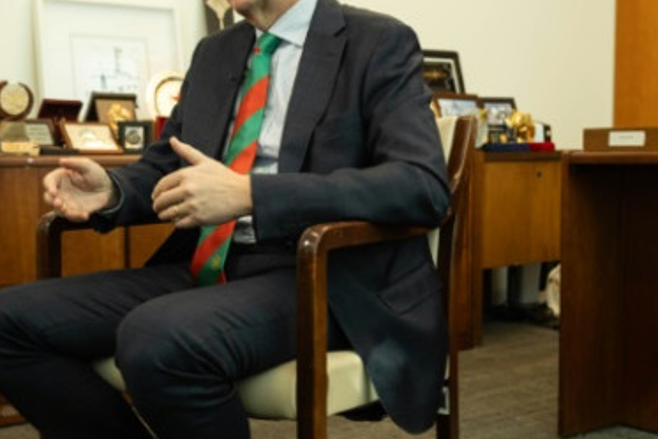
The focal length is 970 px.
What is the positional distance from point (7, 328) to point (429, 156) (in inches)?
28.7

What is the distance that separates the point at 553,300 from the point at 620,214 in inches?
65.3

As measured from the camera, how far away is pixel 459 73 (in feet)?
14.7

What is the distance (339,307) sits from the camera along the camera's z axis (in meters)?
1.53

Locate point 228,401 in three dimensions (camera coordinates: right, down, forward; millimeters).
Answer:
(-146, 264, 1400)

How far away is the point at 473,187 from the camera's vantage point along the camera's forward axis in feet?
12.5

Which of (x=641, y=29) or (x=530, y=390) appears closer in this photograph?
(x=530, y=390)

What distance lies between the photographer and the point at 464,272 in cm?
382

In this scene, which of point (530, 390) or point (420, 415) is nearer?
point (420, 415)

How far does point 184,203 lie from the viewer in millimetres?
1382

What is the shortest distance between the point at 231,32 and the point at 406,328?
2.25 feet

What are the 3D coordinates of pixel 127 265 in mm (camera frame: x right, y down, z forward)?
(-621, 142, 2969)

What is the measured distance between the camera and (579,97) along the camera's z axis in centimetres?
512

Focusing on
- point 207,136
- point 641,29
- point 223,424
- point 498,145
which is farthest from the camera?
point 641,29

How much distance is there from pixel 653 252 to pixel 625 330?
0.23 metres

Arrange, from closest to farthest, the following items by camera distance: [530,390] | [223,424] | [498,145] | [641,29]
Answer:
1. [223,424]
2. [530,390]
3. [498,145]
4. [641,29]

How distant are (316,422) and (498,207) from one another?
8.87 feet

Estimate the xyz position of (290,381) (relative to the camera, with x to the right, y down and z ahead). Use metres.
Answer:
(-0.06, 0.25, 1.46)

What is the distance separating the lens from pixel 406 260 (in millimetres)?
1628

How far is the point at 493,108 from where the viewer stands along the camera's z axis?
4553 millimetres

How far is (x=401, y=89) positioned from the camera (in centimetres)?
163

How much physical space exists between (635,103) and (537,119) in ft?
2.02

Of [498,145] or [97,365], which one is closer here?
[97,365]
